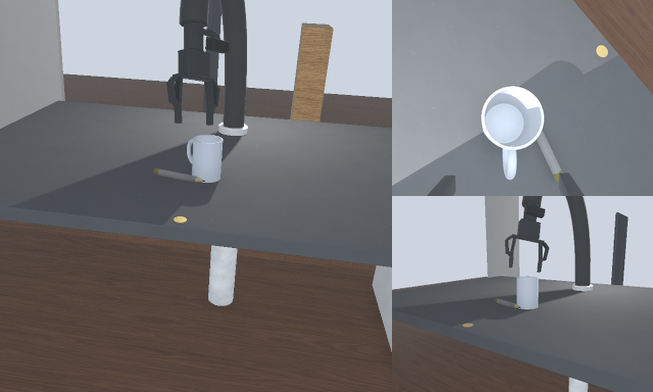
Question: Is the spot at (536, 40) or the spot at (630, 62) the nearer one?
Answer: the spot at (536, 40)

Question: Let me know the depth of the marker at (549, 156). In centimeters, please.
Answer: about 26.6 cm

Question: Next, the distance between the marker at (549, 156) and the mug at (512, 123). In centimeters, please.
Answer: about 7.5 cm

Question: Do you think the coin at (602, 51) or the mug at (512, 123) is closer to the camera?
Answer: the mug

